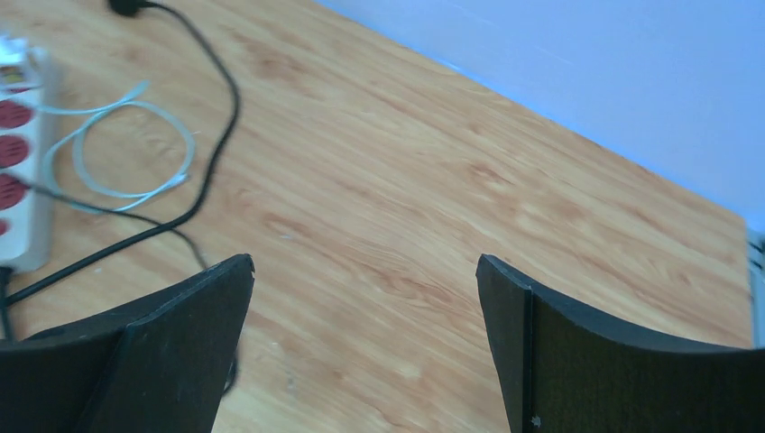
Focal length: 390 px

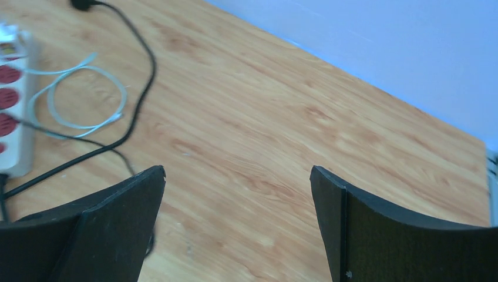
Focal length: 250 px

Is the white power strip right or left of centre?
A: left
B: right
A
